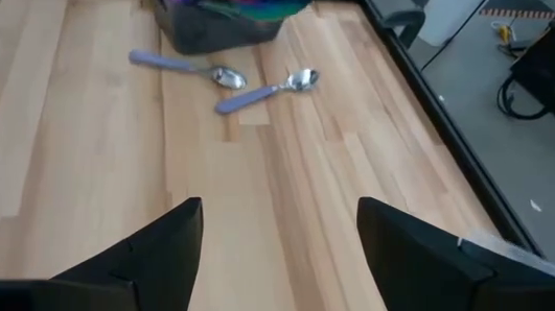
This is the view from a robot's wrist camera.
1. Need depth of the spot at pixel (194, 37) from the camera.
I'd say 467 millimetres.
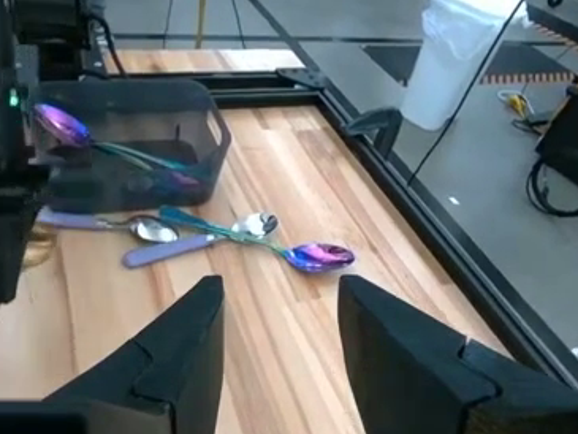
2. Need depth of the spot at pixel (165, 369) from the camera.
I'd say 64 millimetres.
